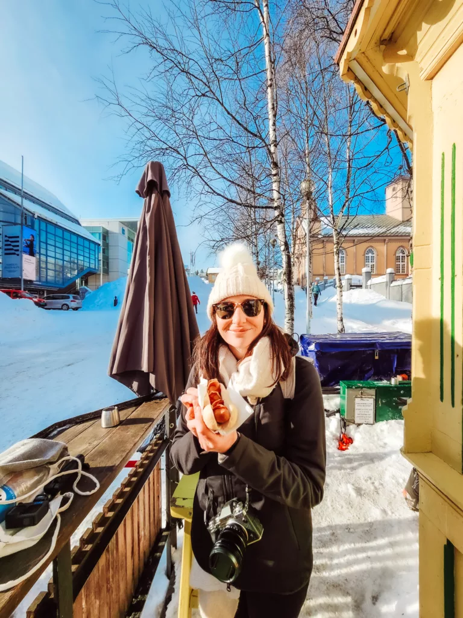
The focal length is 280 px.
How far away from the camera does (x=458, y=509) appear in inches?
54.3

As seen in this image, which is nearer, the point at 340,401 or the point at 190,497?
the point at 190,497

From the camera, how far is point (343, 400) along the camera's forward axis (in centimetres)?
468

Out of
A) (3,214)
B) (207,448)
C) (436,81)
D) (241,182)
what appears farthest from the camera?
(3,214)

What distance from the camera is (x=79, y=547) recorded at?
1.57m

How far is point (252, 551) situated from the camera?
51.6 inches

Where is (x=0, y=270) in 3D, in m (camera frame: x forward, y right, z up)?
(25.91, -21.63, 3.65)

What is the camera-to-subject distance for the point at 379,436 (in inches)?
169

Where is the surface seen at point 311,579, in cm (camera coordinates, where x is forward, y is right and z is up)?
(233, 68, -228)

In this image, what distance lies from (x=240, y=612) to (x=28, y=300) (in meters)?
19.4

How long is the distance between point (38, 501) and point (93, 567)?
2.16 feet

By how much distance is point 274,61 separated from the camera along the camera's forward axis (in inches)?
220

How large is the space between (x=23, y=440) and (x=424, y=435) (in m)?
2.21

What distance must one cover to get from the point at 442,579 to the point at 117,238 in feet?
158

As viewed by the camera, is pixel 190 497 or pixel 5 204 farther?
pixel 5 204

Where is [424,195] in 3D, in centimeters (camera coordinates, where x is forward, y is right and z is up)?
(168, 118, 69)

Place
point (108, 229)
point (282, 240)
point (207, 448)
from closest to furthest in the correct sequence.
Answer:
point (207, 448) < point (282, 240) < point (108, 229)

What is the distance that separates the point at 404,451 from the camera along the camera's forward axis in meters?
1.69

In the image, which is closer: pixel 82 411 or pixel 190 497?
pixel 190 497

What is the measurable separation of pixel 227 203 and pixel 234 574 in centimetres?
616

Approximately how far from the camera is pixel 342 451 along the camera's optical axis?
4.02 meters

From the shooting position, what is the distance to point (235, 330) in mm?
1438

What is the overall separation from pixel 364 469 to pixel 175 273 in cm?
345
